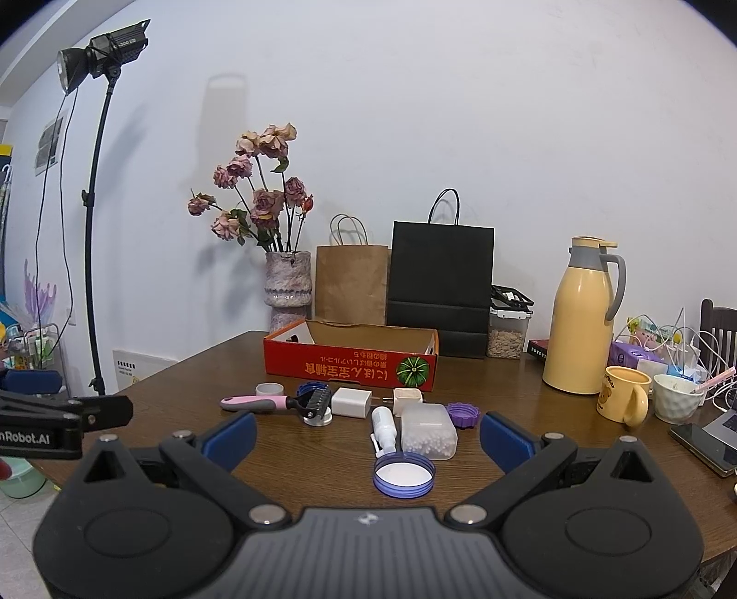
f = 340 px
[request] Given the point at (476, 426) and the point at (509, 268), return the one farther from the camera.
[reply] the point at (509, 268)
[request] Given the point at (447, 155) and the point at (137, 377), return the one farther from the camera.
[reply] the point at (137, 377)
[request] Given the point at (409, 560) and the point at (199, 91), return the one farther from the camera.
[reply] the point at (199, 91)
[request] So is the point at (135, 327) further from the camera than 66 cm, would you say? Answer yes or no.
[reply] yes
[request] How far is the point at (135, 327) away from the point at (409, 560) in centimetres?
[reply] 145.8 cm
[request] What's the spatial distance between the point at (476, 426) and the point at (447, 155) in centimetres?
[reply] 72.7 cm
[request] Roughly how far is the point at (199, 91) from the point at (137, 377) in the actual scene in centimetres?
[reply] 115.8 cm
